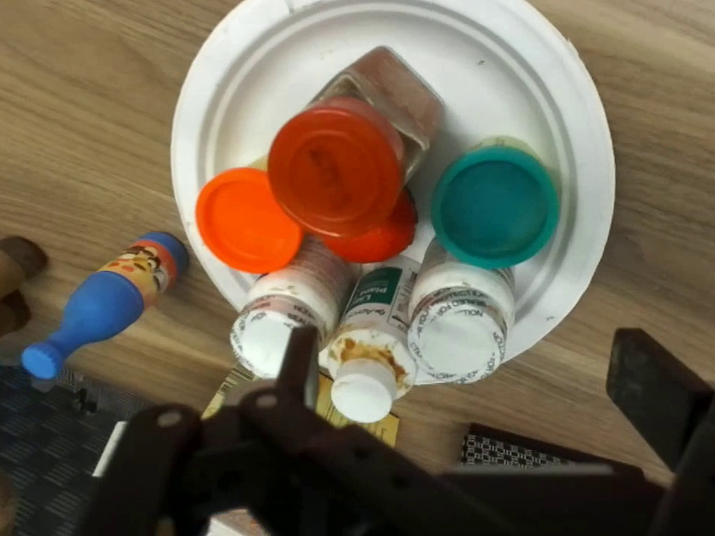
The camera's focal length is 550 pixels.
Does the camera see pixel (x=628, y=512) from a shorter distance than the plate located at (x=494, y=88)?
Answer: yes
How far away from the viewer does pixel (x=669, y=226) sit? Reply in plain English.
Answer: The camera is separated from pixel (x=669, y=226) by 26.2 cm.
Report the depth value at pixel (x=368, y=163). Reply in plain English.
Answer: The z-distance from the camera to pixel (x=368, y=163) is 16.8 cm.
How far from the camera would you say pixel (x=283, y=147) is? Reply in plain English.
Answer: Pixel (x=283, y=147) lies at roughly 17.2 cm from the camera.
